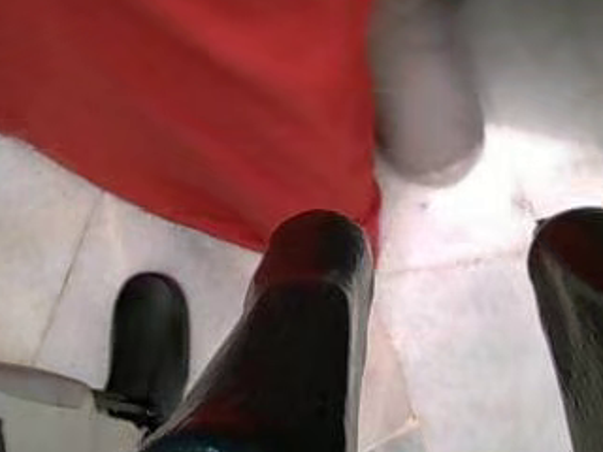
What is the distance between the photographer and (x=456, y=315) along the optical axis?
2.036 ft

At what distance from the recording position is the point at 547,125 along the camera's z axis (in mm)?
620

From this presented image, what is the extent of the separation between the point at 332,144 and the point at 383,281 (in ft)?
0.697

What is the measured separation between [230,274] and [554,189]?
0.927ft

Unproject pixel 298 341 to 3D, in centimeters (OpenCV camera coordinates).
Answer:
(0.0, 1.0, 6.9)

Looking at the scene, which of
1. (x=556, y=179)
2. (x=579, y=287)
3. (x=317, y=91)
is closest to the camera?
(x=579, y=287)

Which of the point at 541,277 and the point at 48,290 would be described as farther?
the point at 48,290

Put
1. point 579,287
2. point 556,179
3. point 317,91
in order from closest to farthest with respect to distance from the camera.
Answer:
point 579,287, point 317,91, point 556,179

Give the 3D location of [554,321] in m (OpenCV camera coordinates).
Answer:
(0.032, 0.012, 0.097)

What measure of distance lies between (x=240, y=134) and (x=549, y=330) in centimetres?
35.0

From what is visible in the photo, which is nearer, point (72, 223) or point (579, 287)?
point (579, 287)

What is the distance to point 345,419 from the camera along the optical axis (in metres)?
0.067

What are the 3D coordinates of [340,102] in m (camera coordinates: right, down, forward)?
(0.021, -0.069, 0.420)

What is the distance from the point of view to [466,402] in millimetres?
614

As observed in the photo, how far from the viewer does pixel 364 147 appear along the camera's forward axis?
51.5cm

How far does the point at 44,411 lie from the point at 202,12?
233mm

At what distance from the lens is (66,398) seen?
1.458 feet

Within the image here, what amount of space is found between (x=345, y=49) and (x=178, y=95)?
0.300 feet

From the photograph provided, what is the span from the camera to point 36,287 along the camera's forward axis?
0.712 m

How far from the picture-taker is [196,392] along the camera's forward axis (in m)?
0.067

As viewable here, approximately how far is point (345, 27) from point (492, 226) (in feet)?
0.965

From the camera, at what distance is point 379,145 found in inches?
24.11
